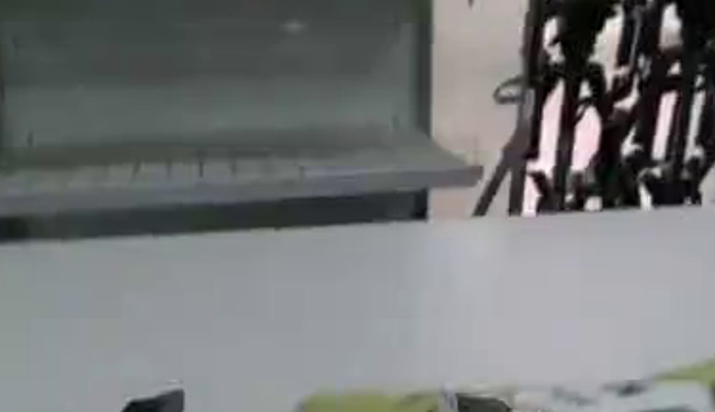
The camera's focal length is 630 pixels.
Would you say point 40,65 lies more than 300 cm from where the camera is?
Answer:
no
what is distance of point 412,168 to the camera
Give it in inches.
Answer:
43.7 in
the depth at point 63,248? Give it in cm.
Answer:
55.2 cm
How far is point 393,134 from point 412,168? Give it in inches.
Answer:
10.3 in
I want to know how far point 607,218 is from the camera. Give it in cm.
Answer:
66.2 cm
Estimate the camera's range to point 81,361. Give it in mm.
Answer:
367 mm
